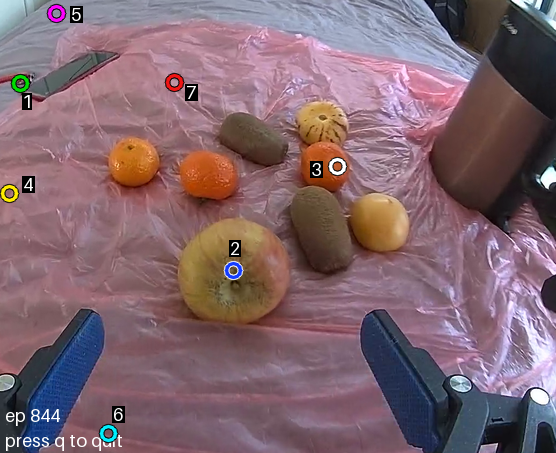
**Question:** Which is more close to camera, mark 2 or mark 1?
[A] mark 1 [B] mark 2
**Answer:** B

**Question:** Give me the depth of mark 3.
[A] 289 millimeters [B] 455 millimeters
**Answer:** A

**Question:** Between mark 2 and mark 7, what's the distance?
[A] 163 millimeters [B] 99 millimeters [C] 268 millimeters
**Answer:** C

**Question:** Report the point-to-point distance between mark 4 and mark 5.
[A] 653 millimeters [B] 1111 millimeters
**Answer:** A

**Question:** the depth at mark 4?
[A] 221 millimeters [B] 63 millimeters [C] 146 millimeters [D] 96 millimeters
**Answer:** A

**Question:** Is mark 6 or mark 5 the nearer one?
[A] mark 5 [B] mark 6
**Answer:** B

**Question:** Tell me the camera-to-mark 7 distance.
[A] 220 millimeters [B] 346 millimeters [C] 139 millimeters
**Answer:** B

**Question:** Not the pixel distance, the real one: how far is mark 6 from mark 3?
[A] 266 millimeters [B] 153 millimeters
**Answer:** A

